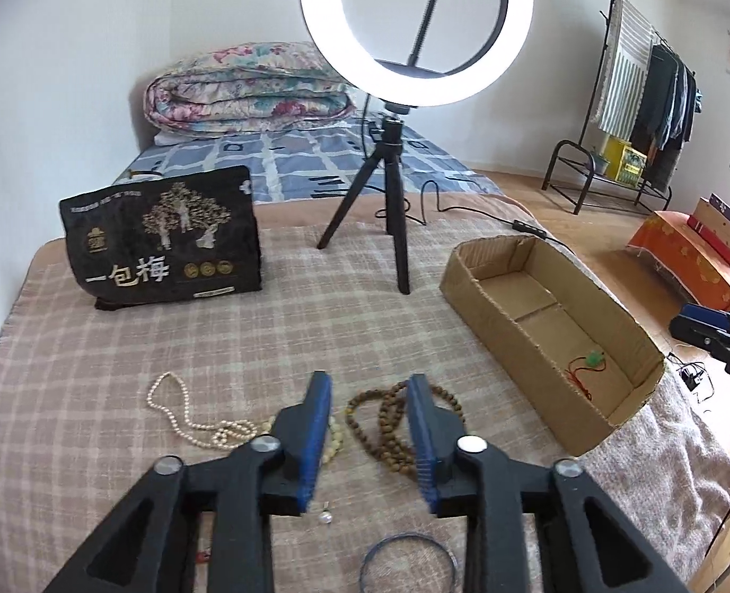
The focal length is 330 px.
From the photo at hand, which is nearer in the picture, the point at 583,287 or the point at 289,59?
the point at 583,287

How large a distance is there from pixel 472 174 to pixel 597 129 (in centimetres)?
157.1

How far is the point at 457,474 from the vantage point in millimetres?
70

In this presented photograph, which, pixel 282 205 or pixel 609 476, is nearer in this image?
pixel 609 476

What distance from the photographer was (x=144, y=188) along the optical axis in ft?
0.845

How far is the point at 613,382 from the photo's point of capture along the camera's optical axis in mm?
295

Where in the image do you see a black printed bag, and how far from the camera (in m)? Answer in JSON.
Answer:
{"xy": [164, 246], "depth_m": 0.300}

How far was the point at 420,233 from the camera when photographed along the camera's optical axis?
1.627ft

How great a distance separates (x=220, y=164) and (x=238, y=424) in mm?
688

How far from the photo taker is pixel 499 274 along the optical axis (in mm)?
424

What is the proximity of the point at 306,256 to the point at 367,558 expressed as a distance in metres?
0.352

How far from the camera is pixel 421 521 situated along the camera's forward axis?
197 millimetres

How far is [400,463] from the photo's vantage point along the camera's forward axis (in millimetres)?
227

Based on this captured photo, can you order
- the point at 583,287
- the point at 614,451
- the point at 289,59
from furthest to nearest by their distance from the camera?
1. the point at 289,59
2. the point at 583,287
3. the point at 614,451

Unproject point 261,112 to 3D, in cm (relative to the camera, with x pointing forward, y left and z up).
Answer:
(91.3, 34.1, 60.3)

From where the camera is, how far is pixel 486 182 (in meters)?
0.775

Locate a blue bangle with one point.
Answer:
(408, 575)

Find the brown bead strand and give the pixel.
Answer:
(392,432)

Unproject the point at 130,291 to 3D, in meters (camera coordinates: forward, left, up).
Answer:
(0.306, 0.269, 0.006)

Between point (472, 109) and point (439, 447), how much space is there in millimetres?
1960

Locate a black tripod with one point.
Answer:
(392, 220)

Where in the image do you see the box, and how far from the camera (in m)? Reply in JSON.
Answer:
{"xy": [493, 315], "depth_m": 0.296}

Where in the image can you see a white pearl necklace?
[183, 416]
